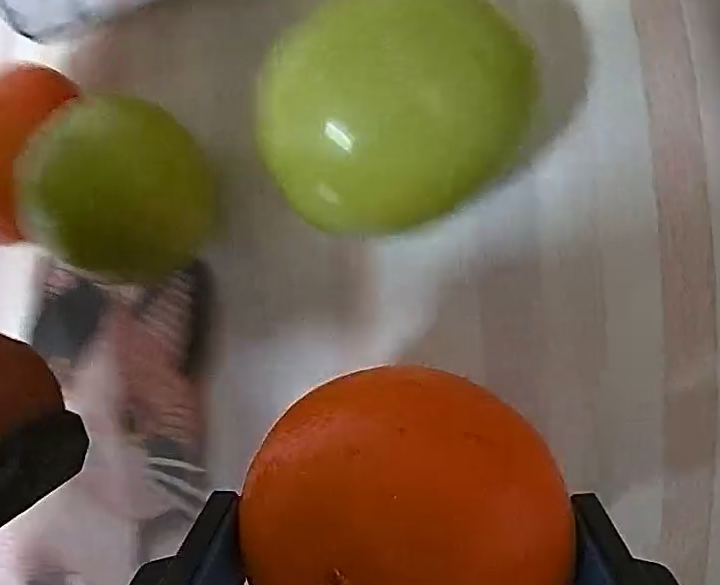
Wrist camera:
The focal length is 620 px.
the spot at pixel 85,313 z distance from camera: 21.8cm.
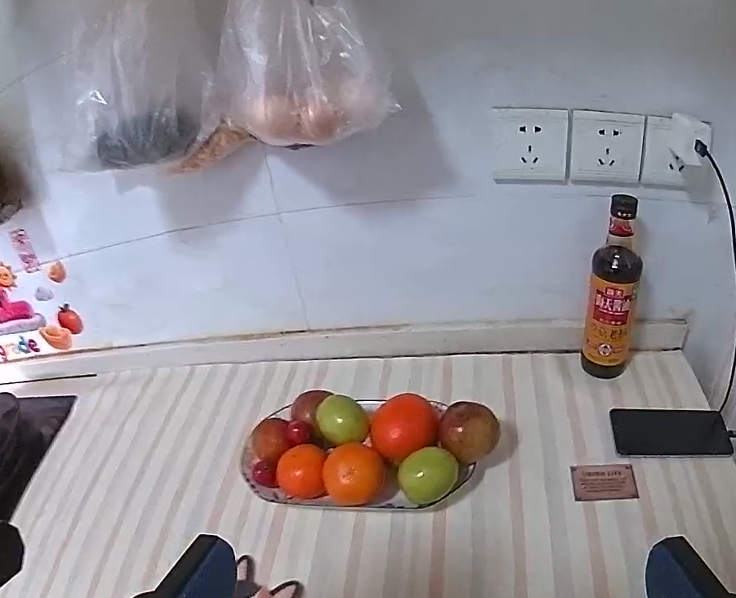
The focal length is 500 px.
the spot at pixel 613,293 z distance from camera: 55.9cm.
